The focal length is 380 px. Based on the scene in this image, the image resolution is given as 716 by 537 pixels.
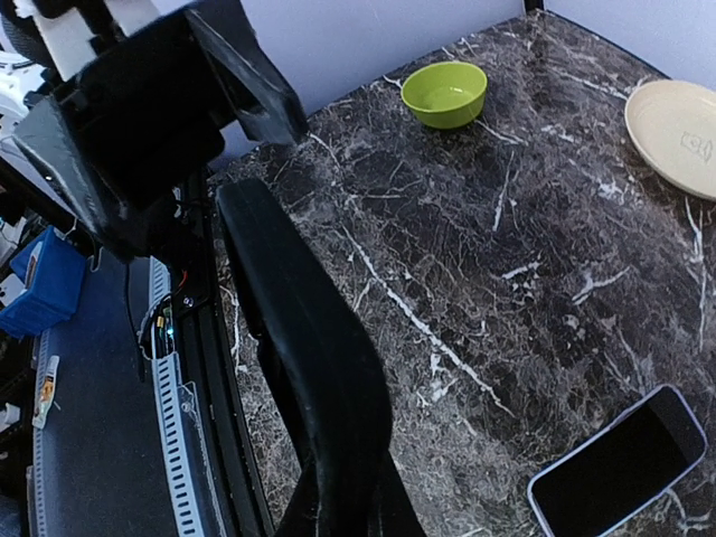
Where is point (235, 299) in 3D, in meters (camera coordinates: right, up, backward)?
(-0.139, -0.037, -0.461)

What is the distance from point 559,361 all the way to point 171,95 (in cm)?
33.2

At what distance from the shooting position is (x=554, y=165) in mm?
382

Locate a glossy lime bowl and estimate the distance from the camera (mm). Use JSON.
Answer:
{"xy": [446, 92], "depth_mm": 480}

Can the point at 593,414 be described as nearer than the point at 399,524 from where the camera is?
No

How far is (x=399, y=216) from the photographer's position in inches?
16.84

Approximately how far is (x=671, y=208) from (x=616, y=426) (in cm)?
23.7

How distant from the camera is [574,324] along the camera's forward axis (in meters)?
0.297

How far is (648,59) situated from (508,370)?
544 millimetres

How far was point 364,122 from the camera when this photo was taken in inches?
21.21

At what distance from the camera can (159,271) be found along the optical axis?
1.799 ft

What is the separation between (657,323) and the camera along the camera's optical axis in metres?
0.262

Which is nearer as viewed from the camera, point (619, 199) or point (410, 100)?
point (619, 199)

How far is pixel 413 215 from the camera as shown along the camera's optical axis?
1.384ft

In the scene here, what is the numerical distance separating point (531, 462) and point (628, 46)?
24.80 inches

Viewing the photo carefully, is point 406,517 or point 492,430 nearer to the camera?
point 406,517

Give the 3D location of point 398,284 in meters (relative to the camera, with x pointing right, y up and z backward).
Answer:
(0.052, -0.015, -0.386)

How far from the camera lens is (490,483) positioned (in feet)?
0.859
